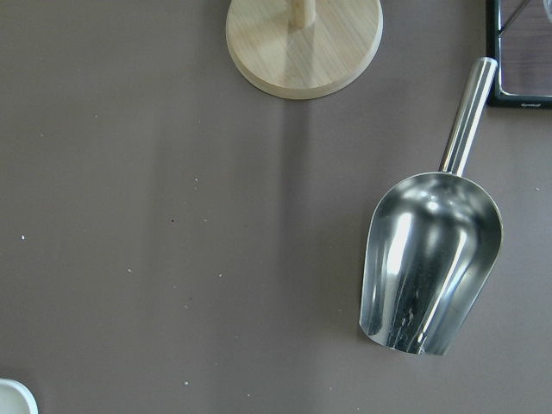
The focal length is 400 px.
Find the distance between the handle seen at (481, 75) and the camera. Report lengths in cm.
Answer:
30.4 centimeters
